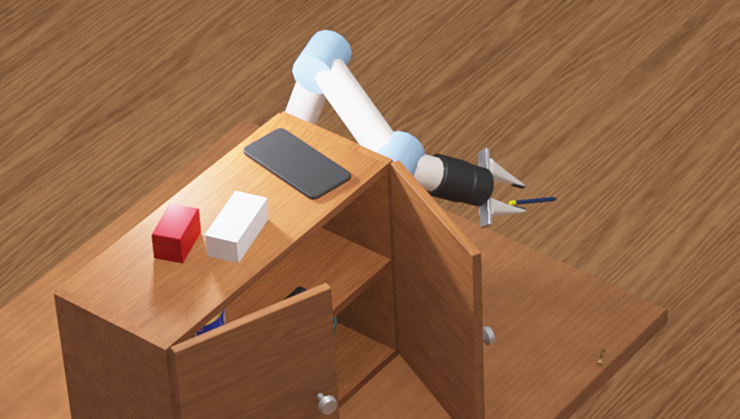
The actual distance between point (438, 196) and the phone at (297, 163) is close to 0.26 metres.
The distance from the camera to the block at (236, 227) is 4.04 metres.
The distance separating the block at (236, 227) and point (397, 303) is roughly 0.41 metres.
From the lens, point (397, 303) is about 4.36 metres away.
The phone at (297, 163) has a depth from the camera of 4.19 metres.
Point (546, 199) lies at a distance from point (44, 30) of about 2.19 metres.
Looking through the camera, point (525, 158) is about 5.98 metres away.
Judging by eye, point (258, 107) is 6.15 metres from the camera.
